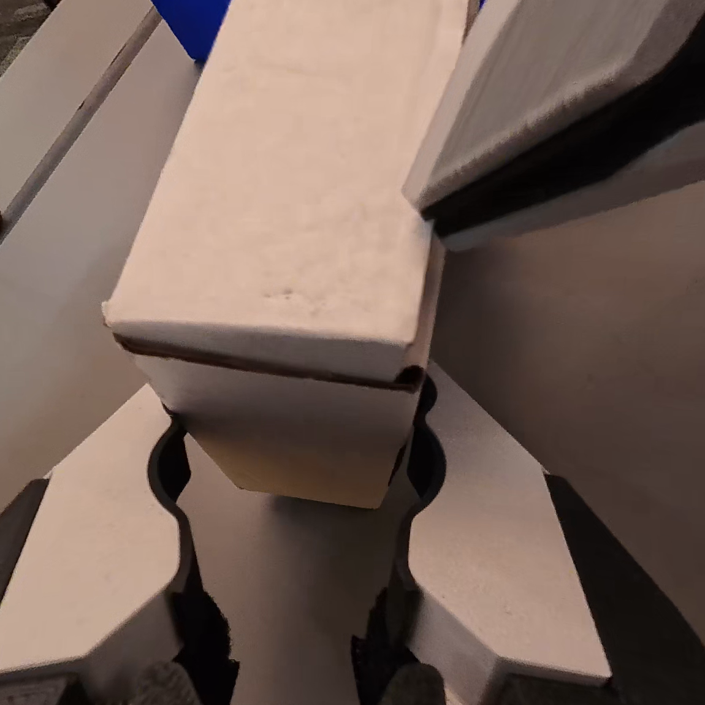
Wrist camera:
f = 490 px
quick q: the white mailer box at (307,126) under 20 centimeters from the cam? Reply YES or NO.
YES

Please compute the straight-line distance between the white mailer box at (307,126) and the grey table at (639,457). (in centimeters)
approx. 13.4 centimeters

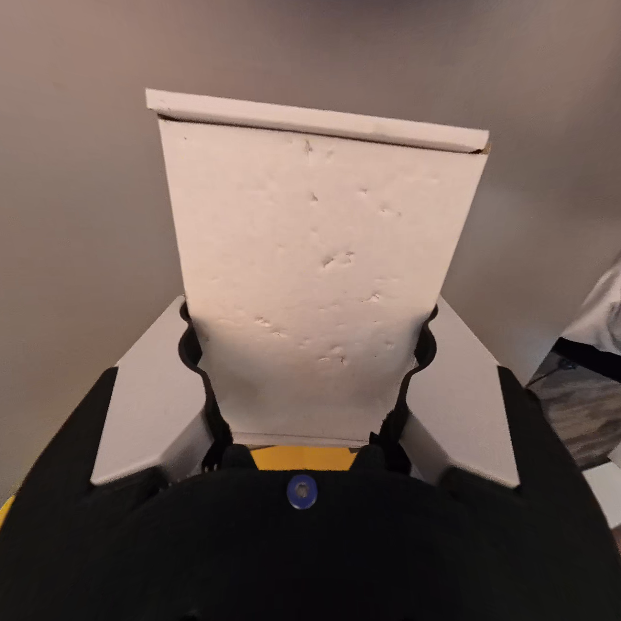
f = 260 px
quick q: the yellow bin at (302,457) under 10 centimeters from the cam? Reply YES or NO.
NO

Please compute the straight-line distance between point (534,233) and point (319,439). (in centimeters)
approx. 23.1 centimeters

